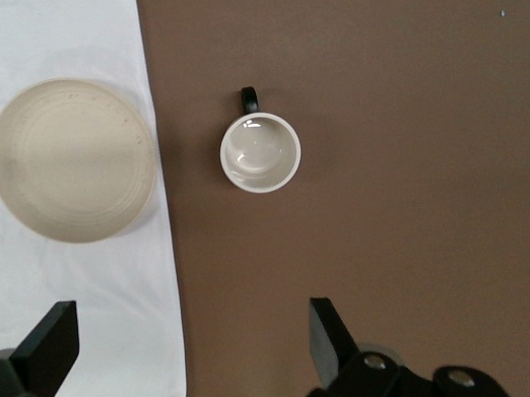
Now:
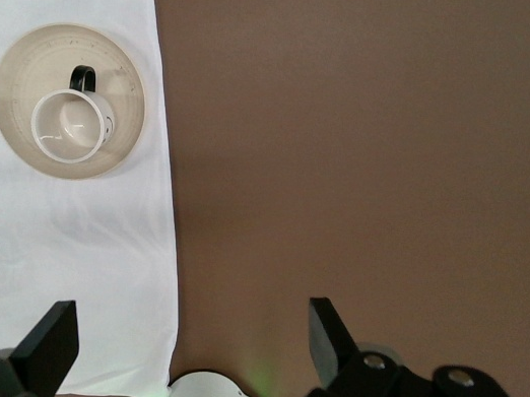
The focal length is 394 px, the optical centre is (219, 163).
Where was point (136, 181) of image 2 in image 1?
[134, 240]
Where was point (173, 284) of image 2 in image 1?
[179, 346]
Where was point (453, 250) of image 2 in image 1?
[476, 296]
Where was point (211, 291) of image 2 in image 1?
[220, 351]
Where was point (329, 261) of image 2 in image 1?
[345, 314]
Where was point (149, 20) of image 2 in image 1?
[141, 70]
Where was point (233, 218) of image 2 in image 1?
[240, 274]
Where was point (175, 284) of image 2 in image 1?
[181, 345]
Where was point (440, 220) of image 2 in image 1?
[461, 266]
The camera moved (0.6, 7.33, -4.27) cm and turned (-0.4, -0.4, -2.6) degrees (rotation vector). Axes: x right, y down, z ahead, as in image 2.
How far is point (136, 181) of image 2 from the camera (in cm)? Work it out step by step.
Same point in image 1: (134, 240)
Lens distortion: small
With the camera's turn undone = (134, 240) rotated by (0.4, 0.4, 2.6) degrees = (134, 233)
Shift in y = 233 − 181 = 52 px
Pixels from centre = 233 − 163 = 70 px
Depth = (focal length × move down − pixels from centre × move ahead) / shift = (394 × 7.33 − 70 × (-4.27)) / 52 = (2888.02 − (-298.9)) / 52 = 3186.92 / 52 = 61.3 cm
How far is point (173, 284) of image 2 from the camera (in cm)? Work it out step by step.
Same point in image 1: (179, 346)
Lens distortion: small
With the camera's turn undone = (179, 346) rotated by (0.4, 0.4, 2.6) degrees = (174, 341)
Shift in y = 341 − 284 = 57 px
Pixels from centre = 341 − 163 = 178 px
Depth = (focal length × move down − pixels from centre × move ahead) / shift = (394 × 7.33 − 178 × (-4.27)) / 57 = (2888.02 − (-760.06)) / 57 = 3648.08 / 57 = 64.0 cm
